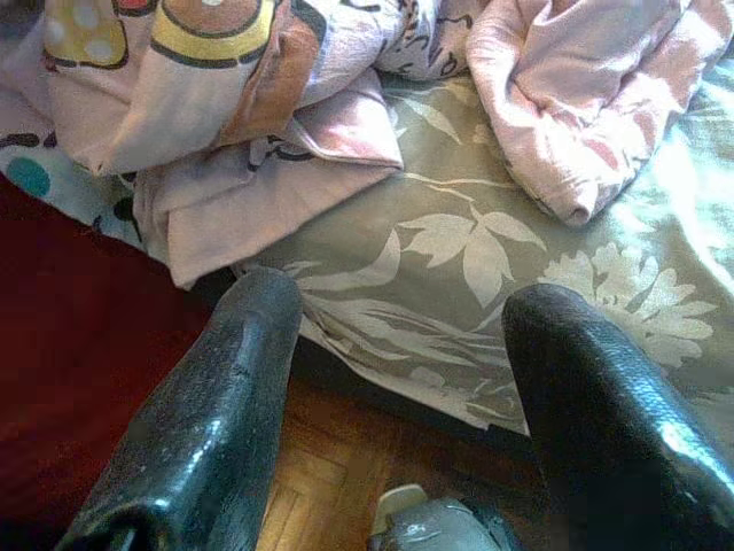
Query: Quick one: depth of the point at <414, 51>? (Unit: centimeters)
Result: Roughly 29.3 centimeters.
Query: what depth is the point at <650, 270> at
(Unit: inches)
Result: Roughly 10.7 inches.
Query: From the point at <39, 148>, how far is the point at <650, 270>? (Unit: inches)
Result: Roughly 14.9 inches.
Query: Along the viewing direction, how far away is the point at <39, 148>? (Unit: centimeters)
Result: Roughly 29.0 centimeters.
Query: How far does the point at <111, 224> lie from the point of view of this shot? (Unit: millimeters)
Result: Roughly 349 millimeters.
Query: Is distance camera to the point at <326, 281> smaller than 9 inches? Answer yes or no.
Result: No.
